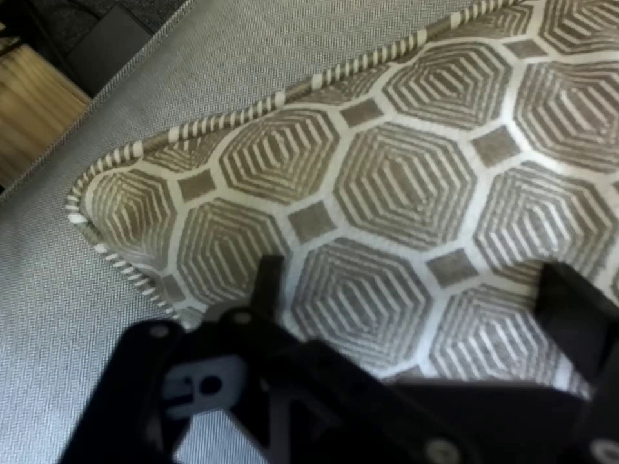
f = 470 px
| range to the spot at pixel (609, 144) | 15.6 centimetres |
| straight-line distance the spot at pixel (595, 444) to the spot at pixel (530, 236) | 9.5 centimetres |
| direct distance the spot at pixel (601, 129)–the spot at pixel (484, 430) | 12.1 centimetres |
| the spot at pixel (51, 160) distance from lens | 25.7 centimetres |
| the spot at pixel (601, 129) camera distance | 15.7 centimetres |
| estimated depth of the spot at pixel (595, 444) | 7.0 centimetres |
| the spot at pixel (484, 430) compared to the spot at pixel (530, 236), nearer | the spot at pixel (484, 430) |
